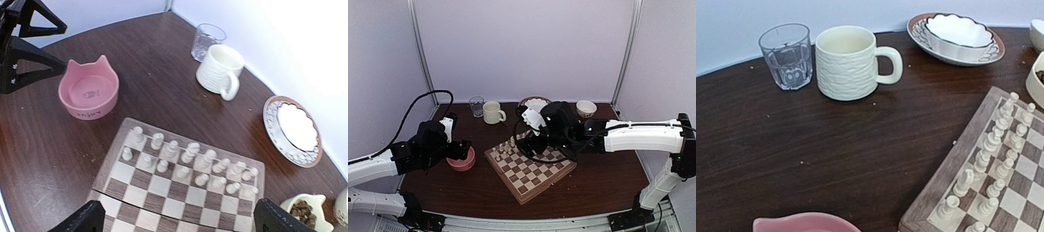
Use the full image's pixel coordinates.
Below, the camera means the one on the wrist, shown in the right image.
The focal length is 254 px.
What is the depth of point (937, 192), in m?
0.27
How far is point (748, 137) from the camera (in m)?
0.36
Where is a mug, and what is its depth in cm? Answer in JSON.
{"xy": [846, 64], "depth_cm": 33.5}
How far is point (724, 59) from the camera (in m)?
0.48
